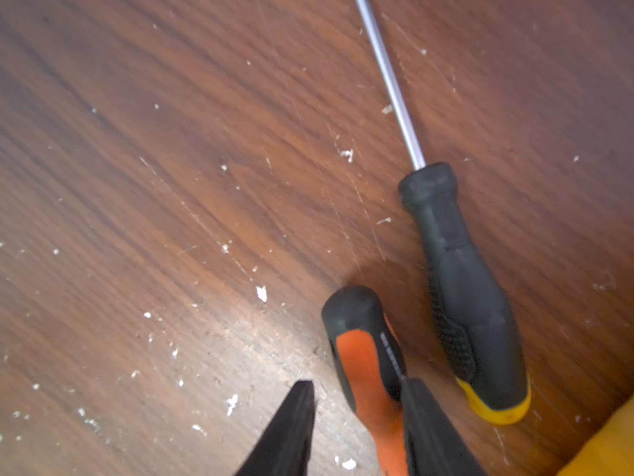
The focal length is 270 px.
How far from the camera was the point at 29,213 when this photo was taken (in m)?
0.145

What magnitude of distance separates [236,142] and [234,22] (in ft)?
0.163

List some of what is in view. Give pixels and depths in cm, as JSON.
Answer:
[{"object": "orange-handled screwdriver", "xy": [365, 364], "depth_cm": 9.2}, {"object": "yellow butt", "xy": [503, 414], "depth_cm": 8.6}]

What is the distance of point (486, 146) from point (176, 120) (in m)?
0.137

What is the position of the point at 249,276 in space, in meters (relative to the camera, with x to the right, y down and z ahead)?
(-0.029, 0.016, 0.126)

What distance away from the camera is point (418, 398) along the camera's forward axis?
7.3 centimetres

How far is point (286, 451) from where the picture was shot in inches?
2.93

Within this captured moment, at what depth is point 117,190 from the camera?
137 millimetres

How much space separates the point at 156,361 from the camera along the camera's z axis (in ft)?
0.441

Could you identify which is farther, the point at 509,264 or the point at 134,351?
the point at 134,351

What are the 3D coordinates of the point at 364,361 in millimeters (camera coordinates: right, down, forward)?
(17, 40, 92)

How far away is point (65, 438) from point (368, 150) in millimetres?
191

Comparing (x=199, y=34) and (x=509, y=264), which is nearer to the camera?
(x=509, y=264)

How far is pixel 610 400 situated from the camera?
9.8 centimetres

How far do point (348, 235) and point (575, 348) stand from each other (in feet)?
0.337

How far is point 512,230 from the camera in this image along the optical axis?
0.344 feet

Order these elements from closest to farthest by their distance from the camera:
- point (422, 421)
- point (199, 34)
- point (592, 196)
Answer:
point (422, 421)
point (592, 196)
point (199, 34)

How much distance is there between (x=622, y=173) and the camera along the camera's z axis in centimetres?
9.7
